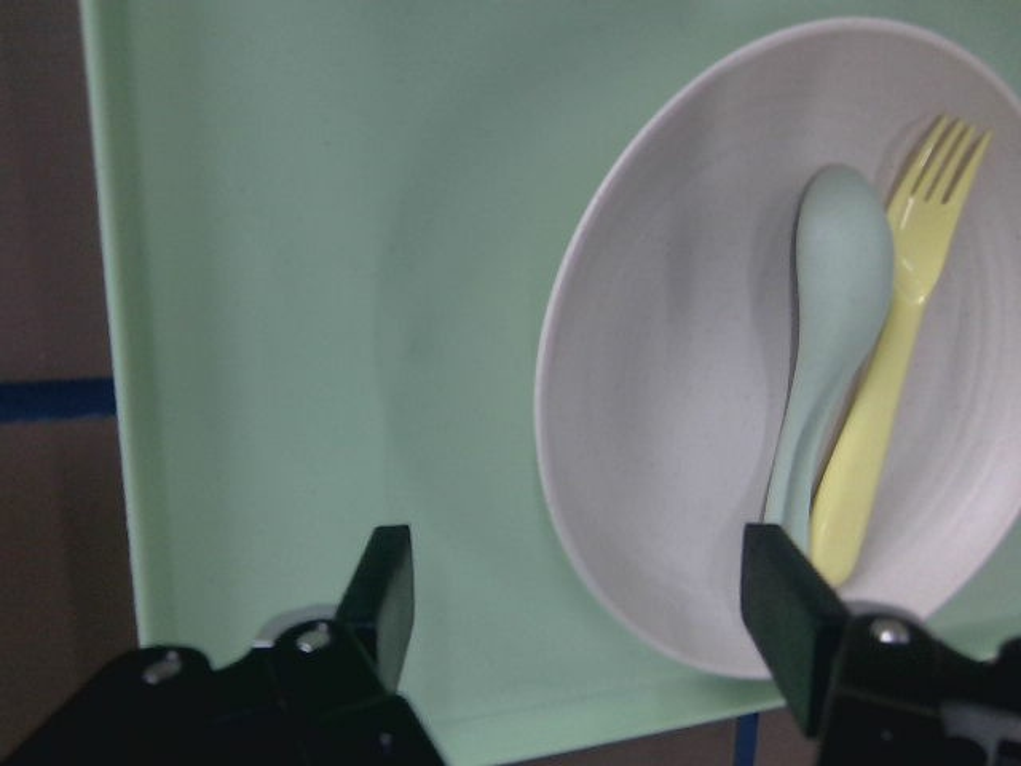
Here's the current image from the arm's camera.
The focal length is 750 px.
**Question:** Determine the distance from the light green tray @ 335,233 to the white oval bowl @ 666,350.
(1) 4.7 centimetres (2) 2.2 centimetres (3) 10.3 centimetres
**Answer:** (3) 10.3 centimetres

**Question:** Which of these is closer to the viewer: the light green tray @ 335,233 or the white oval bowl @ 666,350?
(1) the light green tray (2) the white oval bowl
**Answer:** (1) the light green tray

